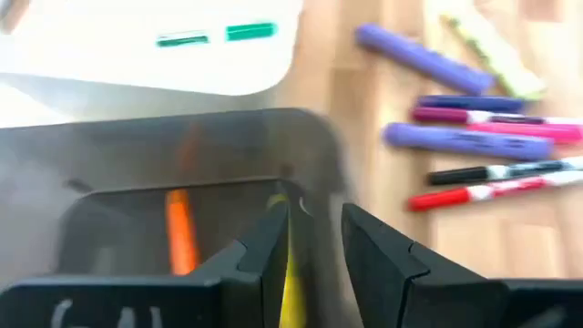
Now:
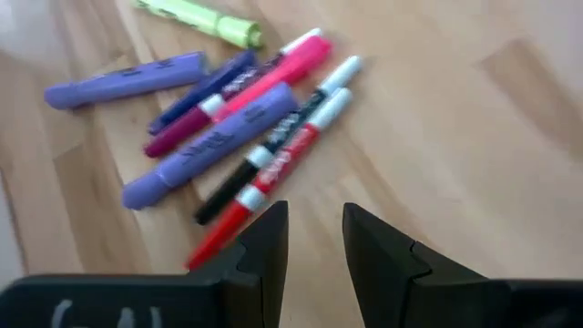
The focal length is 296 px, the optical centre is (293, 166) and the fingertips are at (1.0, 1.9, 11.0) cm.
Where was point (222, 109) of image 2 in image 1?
[484, 125]
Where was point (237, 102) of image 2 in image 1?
[499, 127]
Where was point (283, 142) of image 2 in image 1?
[522, 175]
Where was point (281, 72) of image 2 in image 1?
[543, 131]
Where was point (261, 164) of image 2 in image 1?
[498, 177]
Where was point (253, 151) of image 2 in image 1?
[496, 166]
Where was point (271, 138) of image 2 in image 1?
[514, 167]
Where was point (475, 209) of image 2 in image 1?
out of view
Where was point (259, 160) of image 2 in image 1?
[497, 174]
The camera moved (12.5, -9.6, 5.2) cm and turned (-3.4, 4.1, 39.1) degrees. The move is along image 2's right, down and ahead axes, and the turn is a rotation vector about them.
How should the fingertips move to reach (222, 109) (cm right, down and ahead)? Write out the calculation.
Same point in image 1: (484, 125)
Lens distortion: small
Without the rotation = (484, 125) rotated by (3.4, -4.1, -39.1) degrees = (388, 7)
Disparity in x = 388 − 222 = 166 px
Pixels from centre = 388 − 293 = 95 px
Depth = (focal length × move right − pixels from centre × move ahead) / disparity = (296 × 12.5 − 95 × 5.2) / 166 = (3700 − 494) / 166 = 3206 / 166 = 19.3 cm
Right of the camera = (x − centre x) × depth / focal length = (222 − 293) × 19.3 / 296 = -4.6 cm
Down from the camera = (y − centre y) × depth / focal length = (109 − 166) × 19.3 / 296 = -3.7 cm
From the fingertips = (right, down, depth) − fingertips = (-4.6, -3.7, 19.3) − (1.0, 1.9, 11.0) = (-5.6, -5.6, 8.3) cm
Between the fingers? no
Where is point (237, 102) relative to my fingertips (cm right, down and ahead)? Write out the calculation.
Same point in image 1: (499, 127)
Lens distortion: small
Without the rotation = (499, 127) rotated by (3.4, -4.1, -39.1) degrees = (401, -1)
Disparity in x = 401 − 237 = 164 px
Pixels from centre = 401 − 293 = 108 px
Depth = (focal length × move right − pixels from centre × move ahead) / disparity = (296 × 12.5 − 108 × 5.2) / 164 = (3700 − 561.6) / 164 = 3138.4 / 164 = 19.1 cm
Right of the camera = (x − centre x) × depth / focal length = (237 − 293) × 19.1 / 296 = -3.6 cm
Down from the camera = (y − centre y) × depth / focal length = (102 − 166) × 19.1 / 296 = -4.1 cm
From the fingertips = (right, down, depth) − fingertips = (-3.6, -4.1, 19.1) − (1.0, 1.9, 11.0) = (-4.6, -6.0, 8.1) cm
Between the fingers? no
